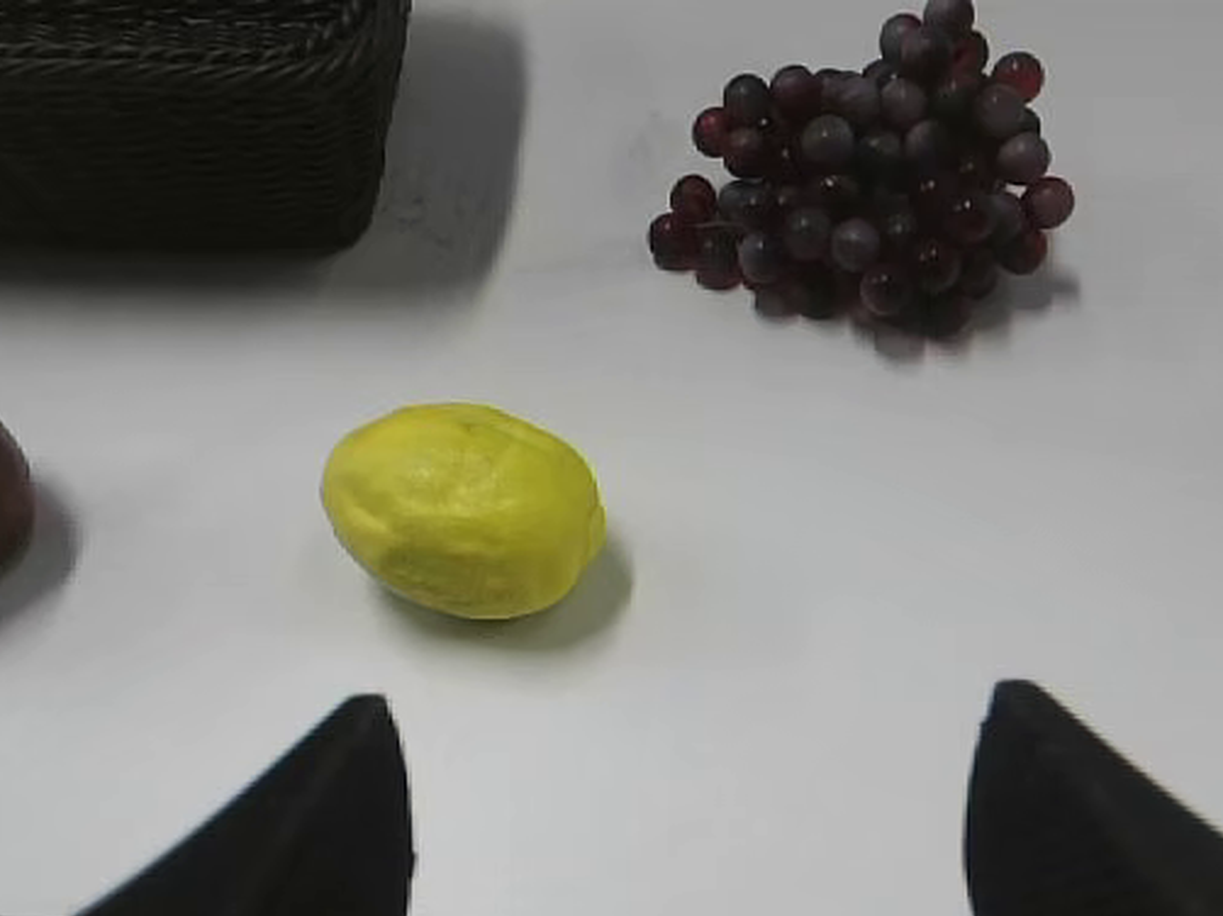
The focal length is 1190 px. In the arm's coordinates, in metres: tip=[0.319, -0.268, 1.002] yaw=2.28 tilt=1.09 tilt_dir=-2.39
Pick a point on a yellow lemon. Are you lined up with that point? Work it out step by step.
Yellow lemon: at (464, 510)
Going straight down, the gripper lands: below the image
Gap right in the image ≈ -0.079 m
Gap up in the image ≈ 0.178 m
Image right, in the arm's axes = (cos(yaw), sin(yaw)) = (cos(2.28), sin(2.28)) = (-0.651, 0.759)
Image up, in the arm's axes = (-sin(yaw), cos(yaw)) = (-0.759, -0.651)
Move = gap right * image right + gap up * image up = -0.079 * (-0.651, 0.759) + 0.178 * (-0.759, -0.651) = (-0.084, -0.176) m
Target = tip + move = (0.319, -0.268) + (-0.084, -0.176) = (0.235, -0.444) m
Distance to move = sqrt((-0.084)^2 + (-0.176)^2) = 0.195 m
Lined up (within 0.02 m)? 0.195 >= 0.02, so no
